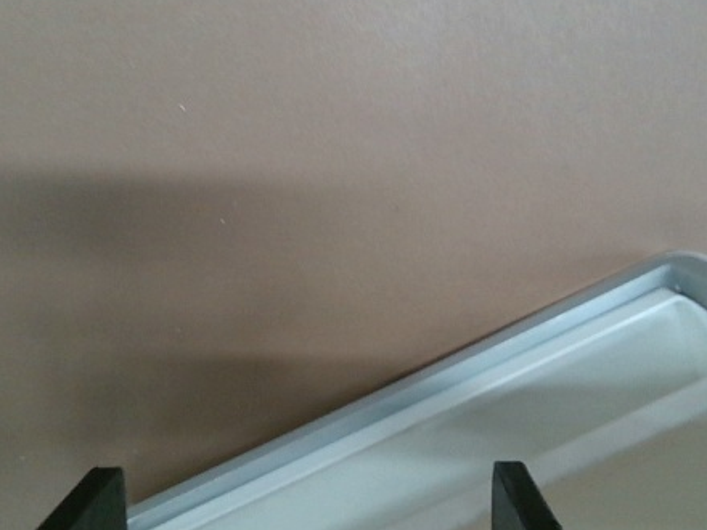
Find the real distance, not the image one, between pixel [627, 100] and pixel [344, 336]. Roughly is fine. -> 15 cm
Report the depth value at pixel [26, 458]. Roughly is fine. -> 27 cm
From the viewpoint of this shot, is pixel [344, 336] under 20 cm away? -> no
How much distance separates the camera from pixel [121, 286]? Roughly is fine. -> 25 cm
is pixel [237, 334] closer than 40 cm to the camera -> yes
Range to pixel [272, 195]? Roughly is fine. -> 24 cm
